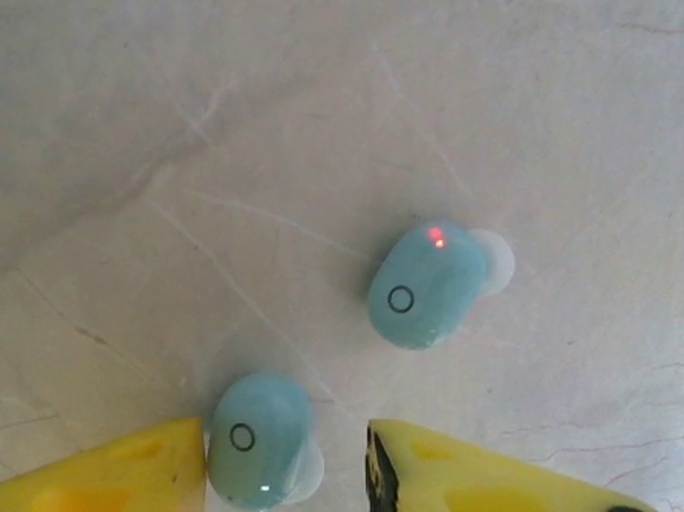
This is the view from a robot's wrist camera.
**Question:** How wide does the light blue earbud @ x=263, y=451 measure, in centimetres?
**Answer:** Maybe 1.6 cm.

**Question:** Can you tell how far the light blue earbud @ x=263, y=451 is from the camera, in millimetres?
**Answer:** The camera is 87 mm from the light blue earbud @ x=263, y=451.

